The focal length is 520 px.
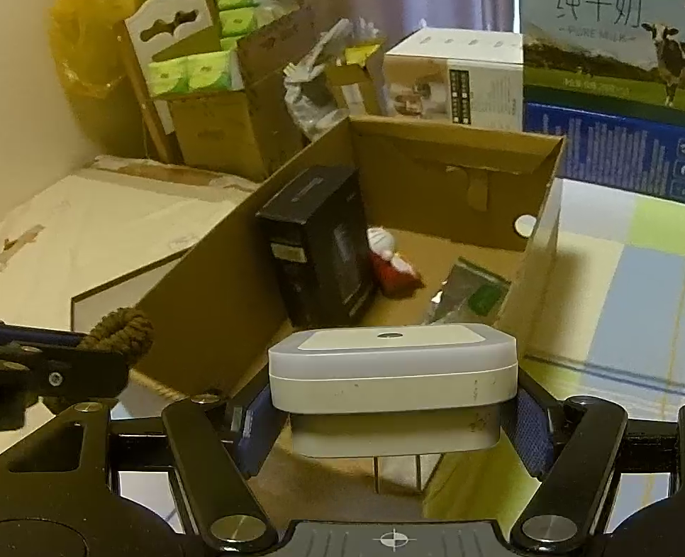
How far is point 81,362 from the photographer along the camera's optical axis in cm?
16.9

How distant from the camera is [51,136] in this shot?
1.48 meters

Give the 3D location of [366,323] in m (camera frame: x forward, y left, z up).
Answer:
(0.463, -0.021, -0.040)

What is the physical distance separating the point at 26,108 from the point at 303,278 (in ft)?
4.81

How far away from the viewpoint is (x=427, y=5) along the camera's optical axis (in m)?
1.55

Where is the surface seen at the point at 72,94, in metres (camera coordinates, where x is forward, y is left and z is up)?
(1.467, 0.875, 0.568)

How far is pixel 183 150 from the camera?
1366 mm

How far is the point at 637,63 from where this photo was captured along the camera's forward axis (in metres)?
0.45

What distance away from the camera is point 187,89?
117.5 centimetres

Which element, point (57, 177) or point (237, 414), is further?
point (57, 177)

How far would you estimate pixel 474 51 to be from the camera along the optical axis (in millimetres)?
592

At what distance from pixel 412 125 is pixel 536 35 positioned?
0.627ft

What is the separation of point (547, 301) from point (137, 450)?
419mm

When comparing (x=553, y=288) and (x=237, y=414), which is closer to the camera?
(x=237, y=414)

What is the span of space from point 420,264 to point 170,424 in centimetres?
43.6

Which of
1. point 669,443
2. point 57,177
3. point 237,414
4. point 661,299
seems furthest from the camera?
point 57,177

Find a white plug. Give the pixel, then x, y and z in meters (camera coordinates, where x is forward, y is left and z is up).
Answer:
[391,372], at (0.110, -0.010, -0.020)

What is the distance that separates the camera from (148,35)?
52.12 inches
